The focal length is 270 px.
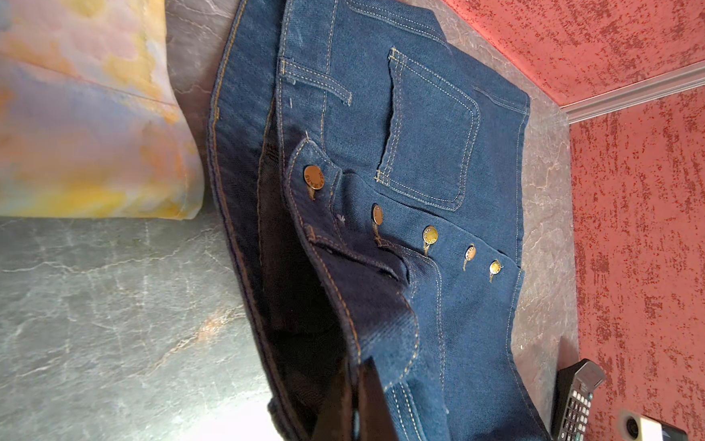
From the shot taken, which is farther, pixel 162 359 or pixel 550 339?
pixel 550 339

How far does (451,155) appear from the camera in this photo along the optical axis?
0.315 meters

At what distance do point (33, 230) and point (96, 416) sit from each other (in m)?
0.093

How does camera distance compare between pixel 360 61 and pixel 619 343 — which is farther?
pixel 619 343

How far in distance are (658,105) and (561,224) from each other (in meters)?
0.301

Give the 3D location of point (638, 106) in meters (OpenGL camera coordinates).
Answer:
(0.613, 0.229, -0.575)

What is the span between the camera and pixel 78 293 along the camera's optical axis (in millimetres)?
140

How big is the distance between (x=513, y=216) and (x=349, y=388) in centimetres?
41.2

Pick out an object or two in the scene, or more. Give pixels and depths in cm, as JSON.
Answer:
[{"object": "pastel flowered skirt", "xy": [76, 103], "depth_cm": 10.3}]

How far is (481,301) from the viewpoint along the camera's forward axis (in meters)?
0.341

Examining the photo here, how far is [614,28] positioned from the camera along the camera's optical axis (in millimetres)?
415

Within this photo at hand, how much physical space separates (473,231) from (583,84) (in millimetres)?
489

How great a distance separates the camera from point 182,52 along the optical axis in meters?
0.171

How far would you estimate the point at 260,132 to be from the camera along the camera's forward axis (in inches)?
7.50

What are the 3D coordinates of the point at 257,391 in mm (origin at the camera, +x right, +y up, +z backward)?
(-65, -110, -189)

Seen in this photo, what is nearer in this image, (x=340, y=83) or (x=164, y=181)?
(x=164, y=181)

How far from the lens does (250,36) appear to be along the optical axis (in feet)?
0.636

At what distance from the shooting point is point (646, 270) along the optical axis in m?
0.551
